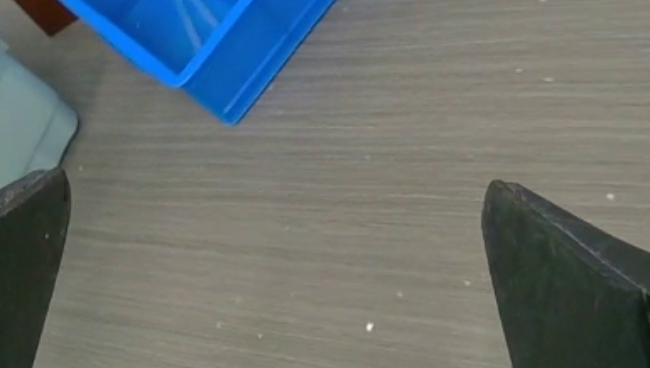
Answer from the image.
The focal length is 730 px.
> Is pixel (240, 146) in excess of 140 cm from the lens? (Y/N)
N
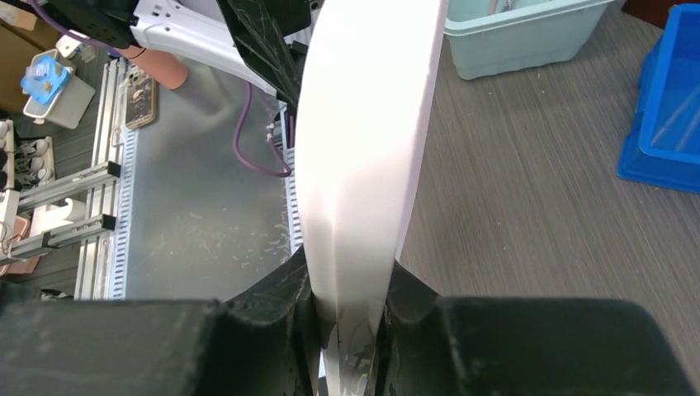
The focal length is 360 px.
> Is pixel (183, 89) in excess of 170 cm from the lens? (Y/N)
N
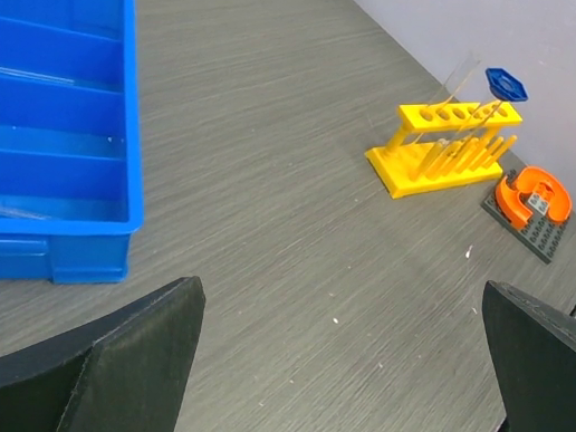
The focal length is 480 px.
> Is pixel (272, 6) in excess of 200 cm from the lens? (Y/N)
N
